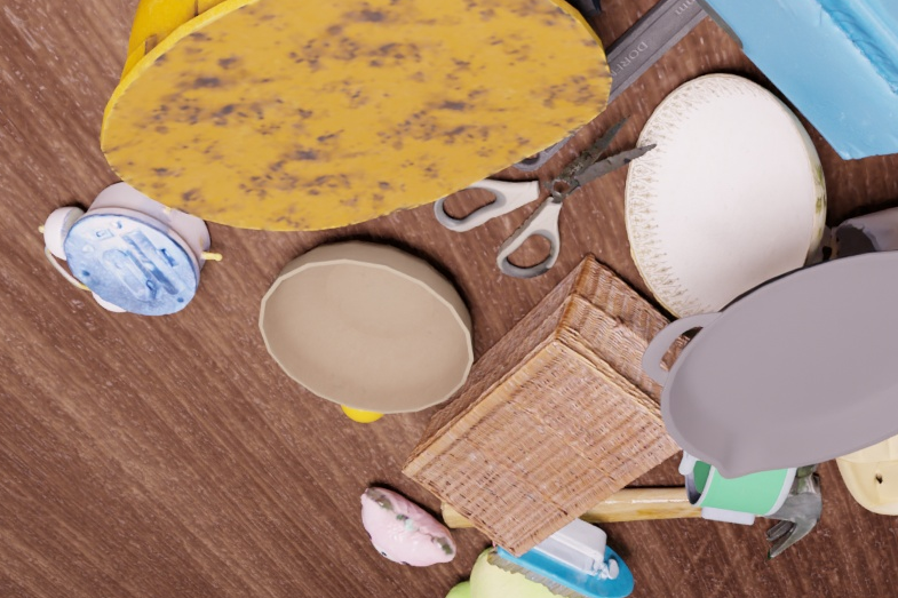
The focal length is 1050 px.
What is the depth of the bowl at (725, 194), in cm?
62.2
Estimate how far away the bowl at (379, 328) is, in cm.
75.5
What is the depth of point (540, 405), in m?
0.695
